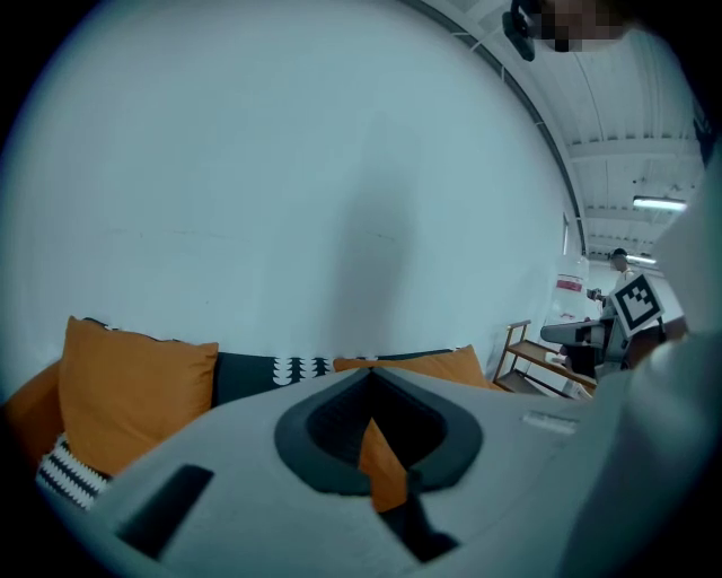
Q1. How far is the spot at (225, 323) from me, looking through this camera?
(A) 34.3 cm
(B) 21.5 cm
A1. A

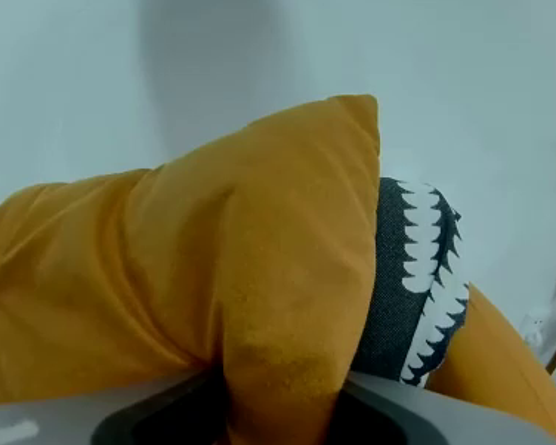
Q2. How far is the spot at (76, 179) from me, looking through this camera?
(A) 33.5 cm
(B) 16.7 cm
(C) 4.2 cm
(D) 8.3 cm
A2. A

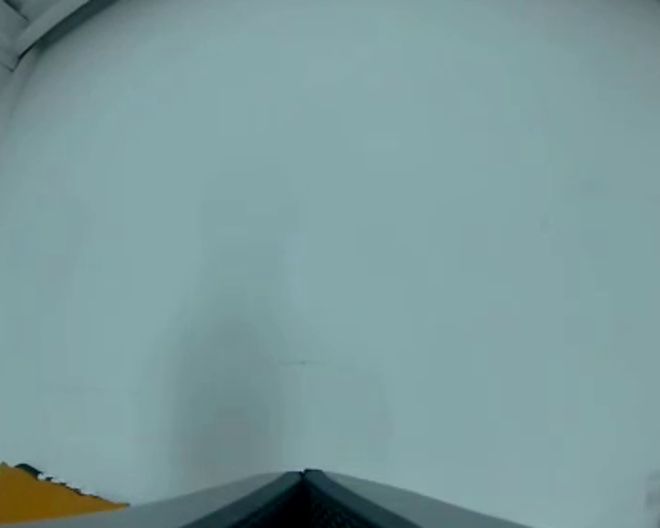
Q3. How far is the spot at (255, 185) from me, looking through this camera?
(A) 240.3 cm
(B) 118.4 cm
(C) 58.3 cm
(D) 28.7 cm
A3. C

